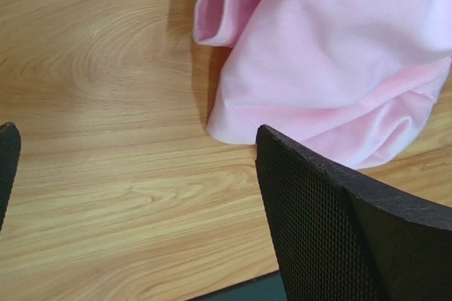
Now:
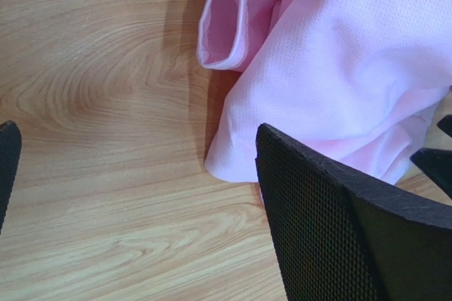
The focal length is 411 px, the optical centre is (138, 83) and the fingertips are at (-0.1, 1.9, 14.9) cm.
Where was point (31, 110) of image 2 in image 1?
[58, 77]
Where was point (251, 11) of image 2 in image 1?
out of view
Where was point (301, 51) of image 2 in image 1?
[277, 29]
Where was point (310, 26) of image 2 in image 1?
[282, 8]
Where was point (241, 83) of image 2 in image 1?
[232, 57]
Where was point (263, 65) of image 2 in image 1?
[247, 41]
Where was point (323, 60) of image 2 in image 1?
[298, 37]
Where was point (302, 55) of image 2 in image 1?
[279, 32]
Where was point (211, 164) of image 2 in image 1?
[211, 127]
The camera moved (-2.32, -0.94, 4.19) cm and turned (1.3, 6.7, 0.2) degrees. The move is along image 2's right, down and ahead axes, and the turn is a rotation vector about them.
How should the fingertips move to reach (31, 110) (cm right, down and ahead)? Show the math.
Match in image 1: (58, 77)
Lens distortion: small
Corrected for the turn = (58, 77) rotated by (-1.3, -6.7, -0.2) degrees = (7, 87)
Shift in x = 7 - 31 = -24 px
Pixels from centre = 7 - 138 = -131 px
Depth = (focal length × move right - pixels from centre × move ahead) / shift = (411 × (-2.32) - (-131) × 4.19) / (-24) = (-953.52 - (-548.89)) / (-24) = -404.63 / (-24) = 16.9 cm
Right of the camera = (x - centre x) × depth / focal length = (31 - 138) × 16.9 / 411 = -4.4 cm
Down from the camera = (y - centre y) × depth / focal length = (110 - 83) × 16.9 / 411 = 1.1 cm
Offset = (right, down, depth) - fingertips = (-4.4, 1.1, 16.9) - (-0.1, 1.9, 14.9) = (-4.3, -0.8, 2.0) cm
If I closed now, would that point be between the fingertips? no
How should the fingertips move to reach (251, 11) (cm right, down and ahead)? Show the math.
Match in image 1: out of view, so can't triangulate
Estimated depth ≈ 20.4 cm
Right of the camera = (x - centre x) × depth / focal length = (251 - 138) × 20.4 / 411 = 5.6 cm
Down from the camera = (y - centre y) × depth / focal length = (11 - 83) × 20.4 / 411 = -3.6 cm
Offset = (right, down, depth) - fingertips = (5.6, -3.6, 20.4) - (-0.1, 1.9, 14.9) = (5.7, -5.5, 5.5) cm
If I closed now, would that point be between the fingertips? no
